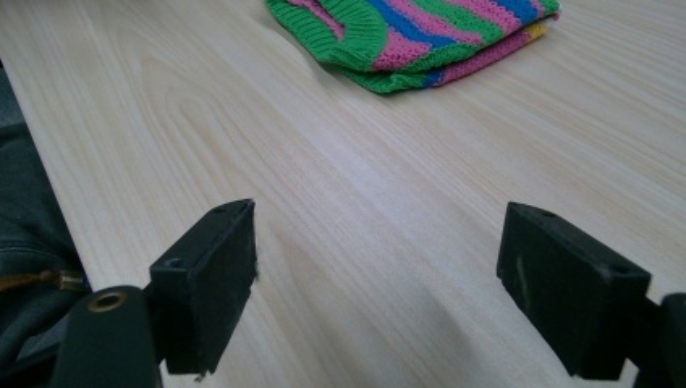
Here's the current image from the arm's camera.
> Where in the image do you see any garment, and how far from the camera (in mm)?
(421, 36), 189 millimetres
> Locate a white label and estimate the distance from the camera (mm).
I can't find the white label in this picture.
